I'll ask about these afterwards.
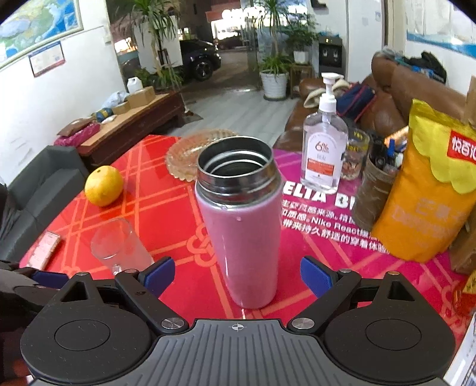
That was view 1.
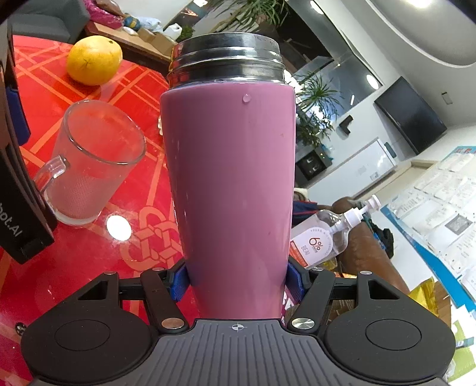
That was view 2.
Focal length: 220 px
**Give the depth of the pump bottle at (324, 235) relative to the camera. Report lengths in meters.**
0.32

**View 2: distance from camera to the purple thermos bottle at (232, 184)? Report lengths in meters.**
0.07

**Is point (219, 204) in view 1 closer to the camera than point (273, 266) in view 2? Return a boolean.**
false

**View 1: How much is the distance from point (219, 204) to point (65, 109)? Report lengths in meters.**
2.59

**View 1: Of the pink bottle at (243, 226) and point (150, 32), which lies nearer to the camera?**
pink bottle at (243, 226)

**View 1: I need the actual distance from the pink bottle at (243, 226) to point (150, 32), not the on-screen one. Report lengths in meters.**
2.90

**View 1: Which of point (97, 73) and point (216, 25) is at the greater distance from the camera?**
point (216, 25)

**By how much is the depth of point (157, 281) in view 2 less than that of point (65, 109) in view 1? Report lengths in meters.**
1.57

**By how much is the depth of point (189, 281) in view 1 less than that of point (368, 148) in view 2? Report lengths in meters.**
2.34

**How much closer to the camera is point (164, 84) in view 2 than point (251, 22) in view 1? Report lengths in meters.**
1.94

